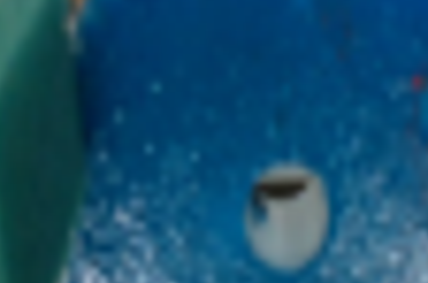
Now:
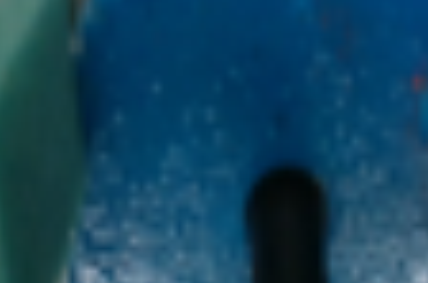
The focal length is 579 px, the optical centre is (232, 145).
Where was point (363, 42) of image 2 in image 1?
moved
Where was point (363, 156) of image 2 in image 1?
moved
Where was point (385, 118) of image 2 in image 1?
moved
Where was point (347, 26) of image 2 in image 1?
moved
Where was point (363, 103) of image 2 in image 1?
moved
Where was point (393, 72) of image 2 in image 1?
moved
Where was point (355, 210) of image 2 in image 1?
moved
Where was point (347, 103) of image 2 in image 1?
moved
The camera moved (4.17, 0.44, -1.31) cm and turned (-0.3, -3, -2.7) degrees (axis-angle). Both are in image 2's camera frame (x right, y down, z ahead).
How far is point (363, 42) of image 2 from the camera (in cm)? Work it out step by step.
Match in image 1: it moved, so can't triangulate
Depth by eye ≈ 9.5 cm
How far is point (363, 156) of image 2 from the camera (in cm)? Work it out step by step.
Match in image 1: it moved, so can't triangulate
Depth by eye ≈ 10.1 cm
